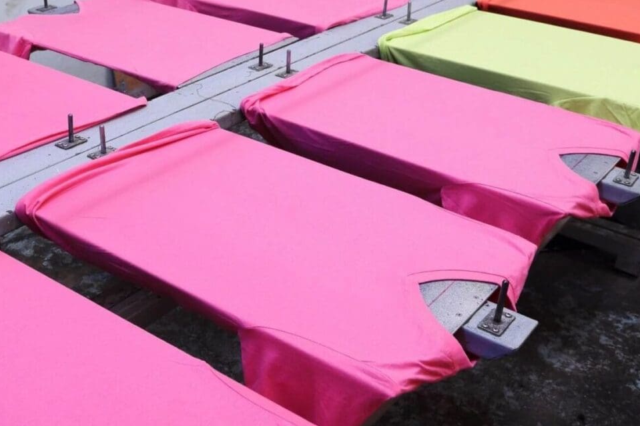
Q1. What distance is the neon fabric near x=281, y=263 from the camera at?
[A] 6.3 m
[B] 2.9 m
[C] 13.6 m
[D] 1.3 m
A1. D

Q2. What distance is point x=169, y=280 from the camera at?
[A] 1.3 m
[B] 0.1 m
[C] 0.6 m
[D] 0.3 m
A2. A

Q3. What distance is point x=309, y=217 from the camera at?
[A] 1.5 m
[B] 1.0 m
A3. A

Q4. What distance is point x=162, y=386 from the camera at?
[A] 0.3 m
[B] 0.6 m
[C] 2.3 m
[D] 1.2 m
A4. D

